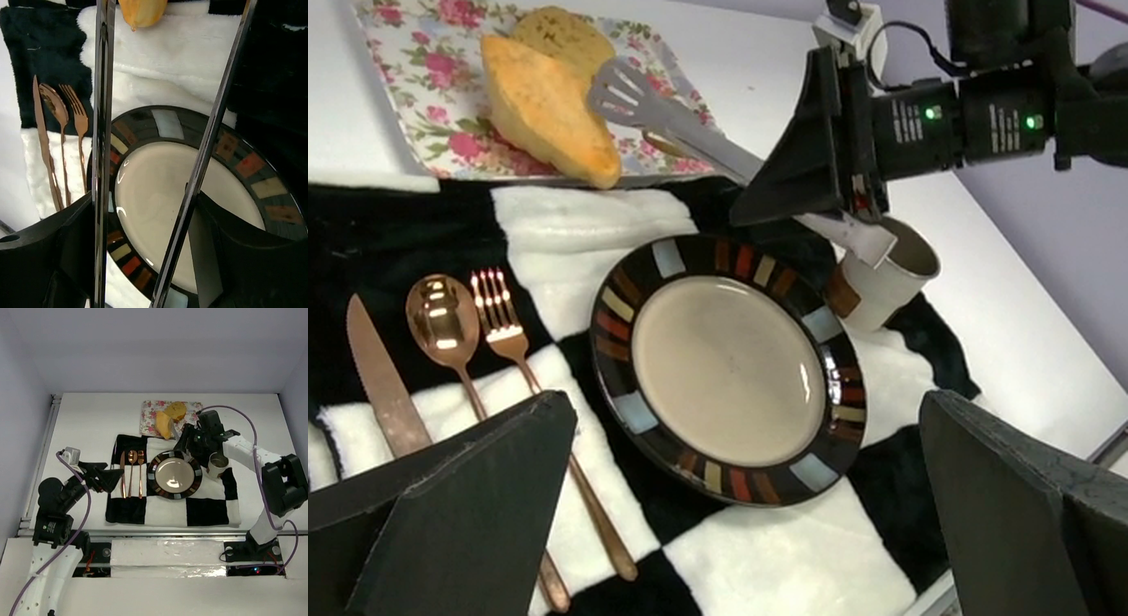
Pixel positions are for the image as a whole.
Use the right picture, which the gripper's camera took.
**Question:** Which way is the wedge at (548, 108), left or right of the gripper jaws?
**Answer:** left

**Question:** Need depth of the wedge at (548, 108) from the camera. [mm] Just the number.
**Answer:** 478

